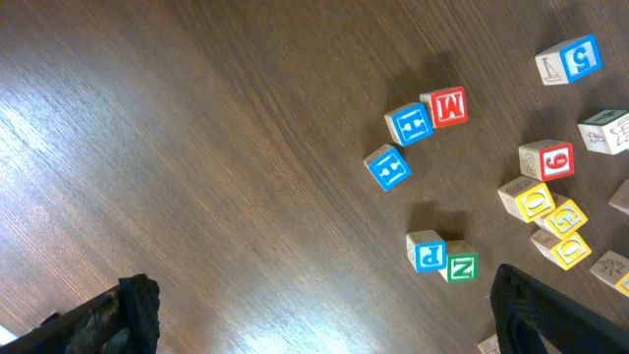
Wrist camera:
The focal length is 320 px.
Query: How wide do my fingers need to spread to hold the blue-faced cube at [387, 166]? (Unit: centimeters)
Result: That'd be about 2.9 centimeters.
Query: I'd like to know the width of the green-faced cube at [459, 271]. (Unit: centimeters)
Result: Looks like 3.0 centimeters.
